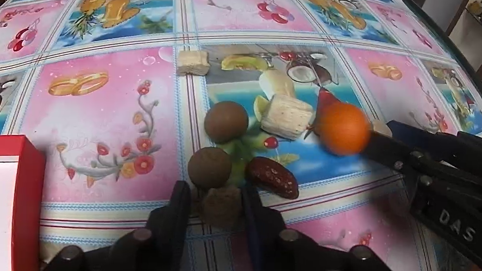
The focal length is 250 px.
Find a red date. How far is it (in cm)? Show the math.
Pixel: (272, 177)
Edge pixels: (267, 191), (278, 162)
Size in the image = sqrt((278 - 267)^2 + (191 - 162)^2) = 31 px
Real size ≈ 1.6 cm
Depth = focal length * real size / size in the image = 250 * 1.6 / 31 = 12.9 cm
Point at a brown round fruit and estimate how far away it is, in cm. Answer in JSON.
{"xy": [209, 168], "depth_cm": 12.2}
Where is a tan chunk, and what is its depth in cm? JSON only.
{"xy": [220, 206], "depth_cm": 11.6}
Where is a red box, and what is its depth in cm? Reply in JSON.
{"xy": [28, 175], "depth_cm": 10.5}
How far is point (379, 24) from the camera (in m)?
0.274
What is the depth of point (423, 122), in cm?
17.4
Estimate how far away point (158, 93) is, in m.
0.168
